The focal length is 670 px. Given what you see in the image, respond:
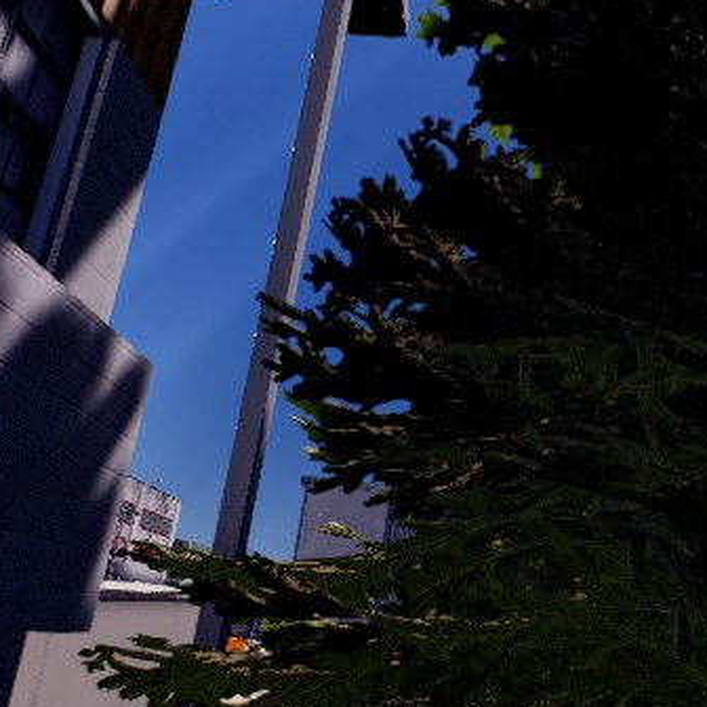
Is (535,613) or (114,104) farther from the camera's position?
(114,104)

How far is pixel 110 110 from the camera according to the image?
4.03 metres

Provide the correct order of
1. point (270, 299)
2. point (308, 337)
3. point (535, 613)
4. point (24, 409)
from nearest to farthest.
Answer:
point (535, 613) < point (24, 409) < point (270, 299) < point (308, 337)

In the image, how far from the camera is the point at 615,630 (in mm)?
2515

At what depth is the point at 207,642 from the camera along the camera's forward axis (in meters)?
4.38

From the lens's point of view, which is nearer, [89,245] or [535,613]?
[535,613]

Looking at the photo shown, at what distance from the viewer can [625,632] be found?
2524 mm

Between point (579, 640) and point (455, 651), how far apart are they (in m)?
0.46

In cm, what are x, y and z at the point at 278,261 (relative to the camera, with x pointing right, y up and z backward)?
(-52, 63, -550)

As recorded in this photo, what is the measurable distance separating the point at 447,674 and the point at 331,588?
845 mm

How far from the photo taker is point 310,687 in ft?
11.1

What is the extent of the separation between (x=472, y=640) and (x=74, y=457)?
2.11 m

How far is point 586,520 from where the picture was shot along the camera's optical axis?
12.3 feet

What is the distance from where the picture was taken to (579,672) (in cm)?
249

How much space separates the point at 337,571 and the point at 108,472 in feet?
4.33

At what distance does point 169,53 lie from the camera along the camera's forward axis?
15.1 feet

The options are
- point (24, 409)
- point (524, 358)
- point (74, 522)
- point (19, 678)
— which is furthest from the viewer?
point (19, 678)

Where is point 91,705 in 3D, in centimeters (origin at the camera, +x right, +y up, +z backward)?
(-472, -647, -1203)

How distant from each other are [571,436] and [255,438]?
2259mm

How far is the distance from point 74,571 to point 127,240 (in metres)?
1.85

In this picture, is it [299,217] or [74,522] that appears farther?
[299,217]

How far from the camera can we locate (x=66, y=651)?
11.4 metres

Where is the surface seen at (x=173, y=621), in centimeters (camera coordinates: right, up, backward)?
(-399, -613, -1500)
